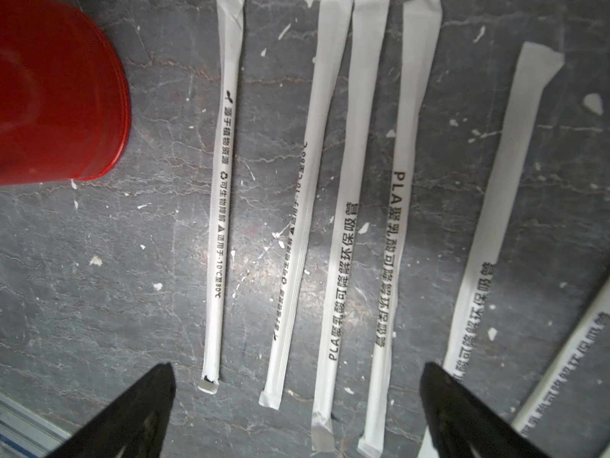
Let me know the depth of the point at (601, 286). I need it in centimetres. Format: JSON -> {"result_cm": 12.1}
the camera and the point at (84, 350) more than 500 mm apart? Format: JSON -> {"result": false}
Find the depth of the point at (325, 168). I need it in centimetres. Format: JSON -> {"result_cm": 13.2}
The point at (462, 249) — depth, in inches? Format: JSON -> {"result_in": 5.1}
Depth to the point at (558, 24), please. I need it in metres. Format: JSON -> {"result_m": 0.102}
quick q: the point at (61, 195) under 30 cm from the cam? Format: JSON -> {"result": true}
